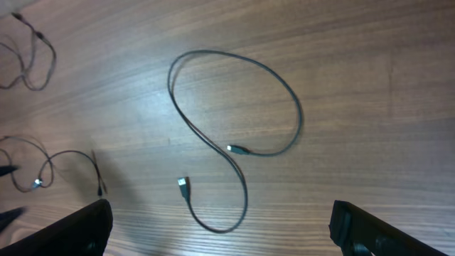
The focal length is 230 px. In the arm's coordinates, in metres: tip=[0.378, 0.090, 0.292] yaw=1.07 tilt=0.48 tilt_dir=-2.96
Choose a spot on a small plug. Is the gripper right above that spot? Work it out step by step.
Small plug: at (237, 149)
Where the gripper would land: (283, 138)
Offset right in the picture ≈ -0.077 m
Offset up in the picture ≈ -0.023 m
Picture right, in the arm's axes = (cos(yaw), sin(yaw)) = (cos(1.07), sin(1.07)) = (0.480, 0.877)
Picture up, in the arm's axes = (-sin(yaw), cos(yaw)) = (-0.877, 0.480)
Move = offset right × picture right + offset up × picture up = -0.077 × (0.480, 0.877) + (-0.023) × (-0.877, 0.480) = (-0.017, -0.079) m
Goal = tip + move = (0.378, 0.090) + (-0.017, -0.079) = (0.361, 0.011) m
Length of the move = √((-0.017)² + (-0.079)²) = 0.081 m
Lined up (within 0.02 m)? 0.081 ≥ 0.02, so no
